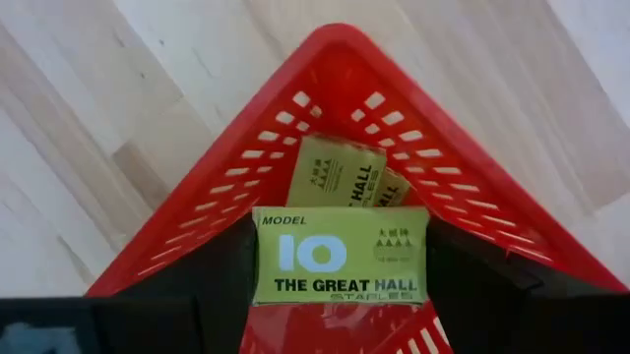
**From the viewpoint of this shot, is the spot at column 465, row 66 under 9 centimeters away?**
no

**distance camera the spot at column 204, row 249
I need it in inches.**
3.1 inches

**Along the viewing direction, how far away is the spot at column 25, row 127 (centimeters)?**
14.6 centimeters

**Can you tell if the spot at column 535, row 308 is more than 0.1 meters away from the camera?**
no

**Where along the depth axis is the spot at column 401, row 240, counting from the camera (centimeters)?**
9.9 centimeters

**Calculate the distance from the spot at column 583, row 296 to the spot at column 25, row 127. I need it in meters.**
0.206 meters

